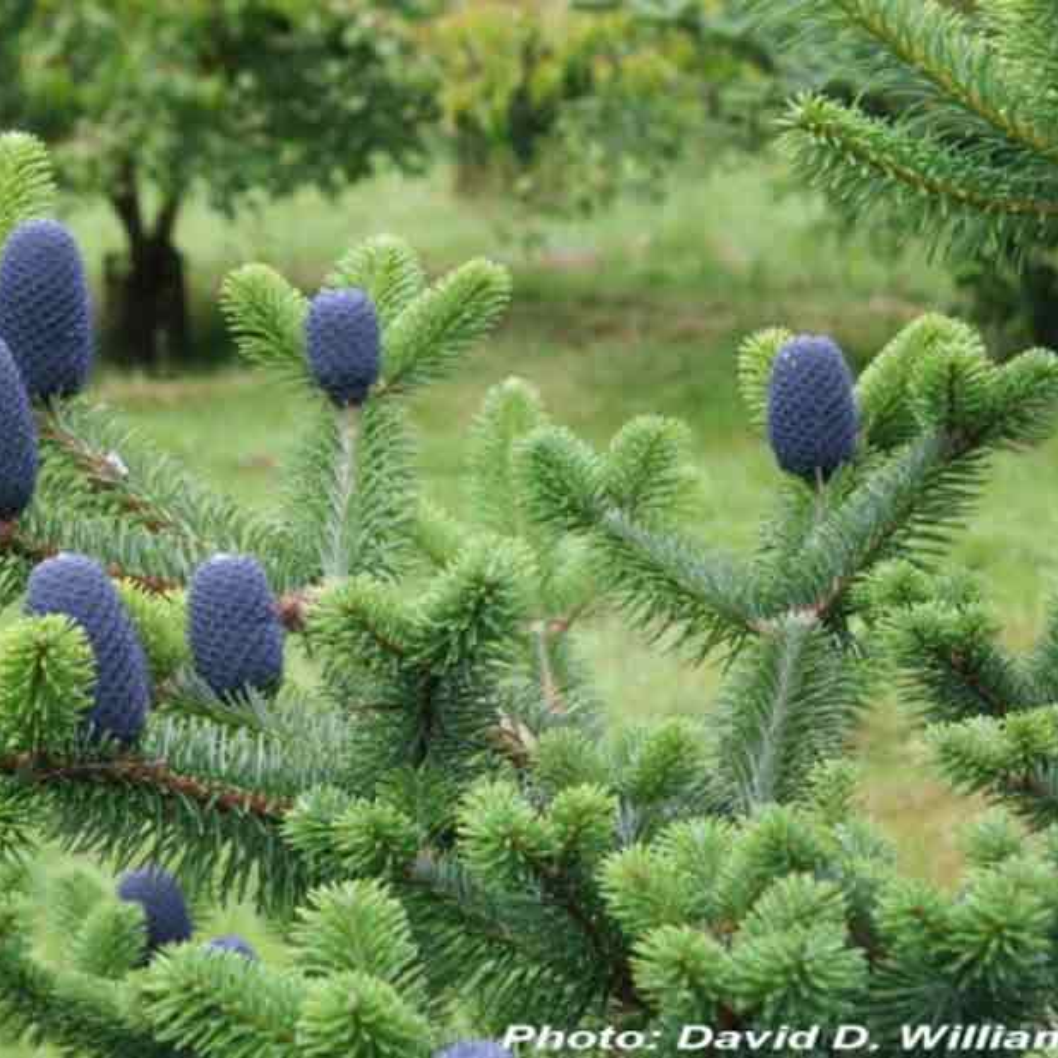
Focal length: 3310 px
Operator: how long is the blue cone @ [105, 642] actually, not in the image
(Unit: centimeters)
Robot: 6.6
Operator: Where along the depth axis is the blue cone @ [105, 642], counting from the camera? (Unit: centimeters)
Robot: 111.1
